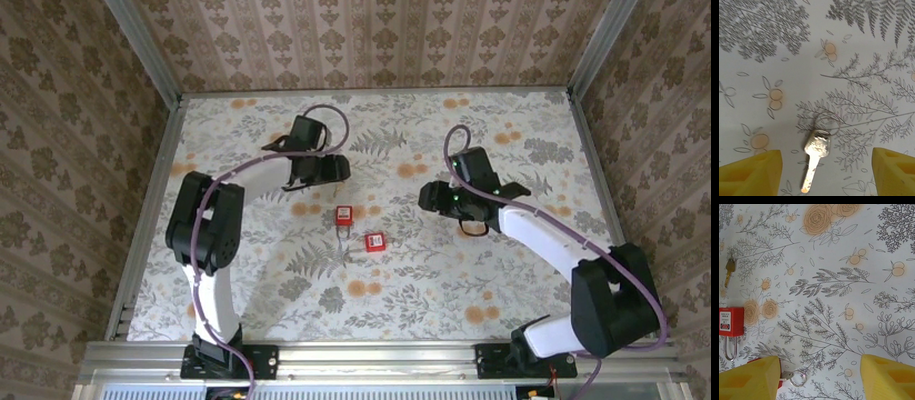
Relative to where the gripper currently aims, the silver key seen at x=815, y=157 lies one centimetre to the left and three centimetres down.
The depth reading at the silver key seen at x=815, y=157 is thirteen centimetres.
